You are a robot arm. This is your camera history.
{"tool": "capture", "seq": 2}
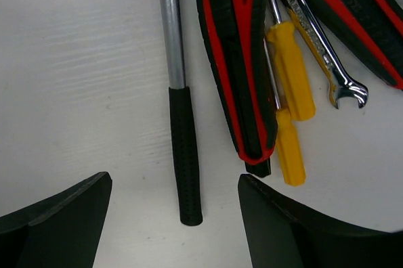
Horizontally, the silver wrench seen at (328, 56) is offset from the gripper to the right.
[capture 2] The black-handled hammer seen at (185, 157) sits 5.3 cm from the gripper's fingertips.
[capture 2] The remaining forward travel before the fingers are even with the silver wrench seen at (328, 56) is 7.1 cm.
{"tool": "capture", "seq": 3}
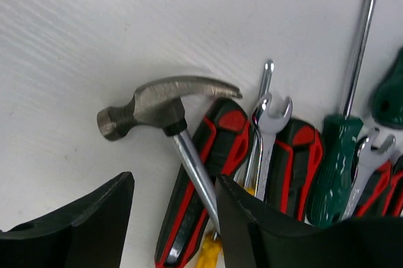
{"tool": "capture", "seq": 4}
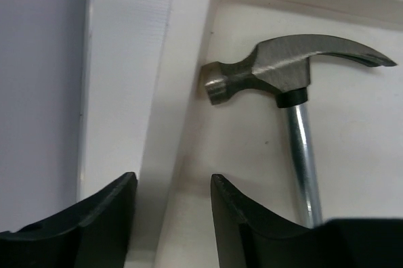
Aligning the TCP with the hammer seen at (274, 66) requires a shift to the right.
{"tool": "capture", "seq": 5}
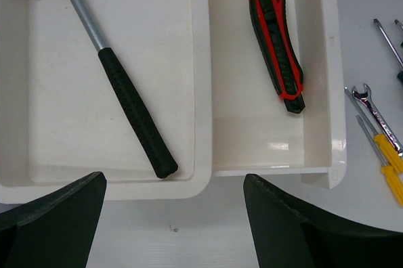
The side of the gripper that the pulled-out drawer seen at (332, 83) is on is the right.
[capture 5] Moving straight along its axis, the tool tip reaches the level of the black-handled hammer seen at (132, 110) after 9.1 cm.
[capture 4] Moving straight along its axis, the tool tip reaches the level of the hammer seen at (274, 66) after 2.1 cm.
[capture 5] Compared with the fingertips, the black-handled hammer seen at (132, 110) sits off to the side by 4.0 cm left.
